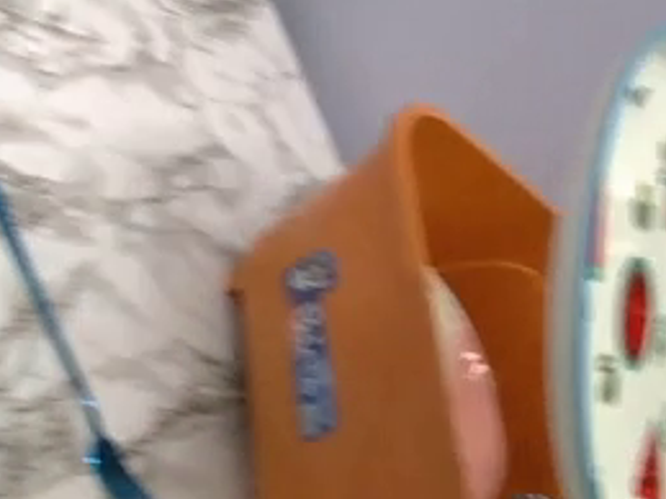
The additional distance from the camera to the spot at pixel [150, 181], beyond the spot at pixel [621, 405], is 0.31 metres.
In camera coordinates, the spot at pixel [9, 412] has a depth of 0.50 metres.
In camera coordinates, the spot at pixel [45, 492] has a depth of 0.49 metres.
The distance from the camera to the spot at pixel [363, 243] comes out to 0.60 metres.
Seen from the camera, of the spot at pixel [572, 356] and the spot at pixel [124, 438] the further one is the spot at pixel [124, 438].
